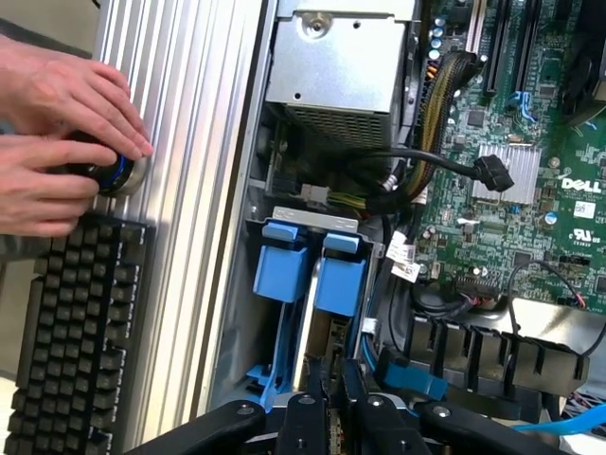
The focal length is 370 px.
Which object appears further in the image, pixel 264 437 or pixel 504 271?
pixel 504 271

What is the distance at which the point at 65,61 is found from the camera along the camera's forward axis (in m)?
0.32

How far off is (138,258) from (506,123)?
35.1 centimetres

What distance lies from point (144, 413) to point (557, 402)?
1.207ft

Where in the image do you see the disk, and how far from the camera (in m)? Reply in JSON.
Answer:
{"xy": [284, 274], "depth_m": 0.191}

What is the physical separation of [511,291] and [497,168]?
0.306 ft

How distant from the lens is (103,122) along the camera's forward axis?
1.083 ft

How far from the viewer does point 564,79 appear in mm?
282

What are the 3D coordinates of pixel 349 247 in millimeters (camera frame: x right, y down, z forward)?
(23, 8, 180)

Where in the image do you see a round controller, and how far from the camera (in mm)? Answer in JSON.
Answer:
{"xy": [128, 176], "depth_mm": 377}

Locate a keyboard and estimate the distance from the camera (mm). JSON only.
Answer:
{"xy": [66, 332], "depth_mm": 370}

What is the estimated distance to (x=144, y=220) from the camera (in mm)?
393

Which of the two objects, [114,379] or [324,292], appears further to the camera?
[114,379]

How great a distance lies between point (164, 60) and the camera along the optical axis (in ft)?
1.30

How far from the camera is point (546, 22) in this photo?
0.945ft

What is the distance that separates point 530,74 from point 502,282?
166mm

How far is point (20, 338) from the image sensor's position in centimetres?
41.7

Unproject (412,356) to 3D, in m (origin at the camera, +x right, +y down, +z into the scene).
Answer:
(0.069, 0.079, 0.234)

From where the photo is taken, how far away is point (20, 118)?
0.33 m

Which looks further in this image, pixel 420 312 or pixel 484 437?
pixel 420 312
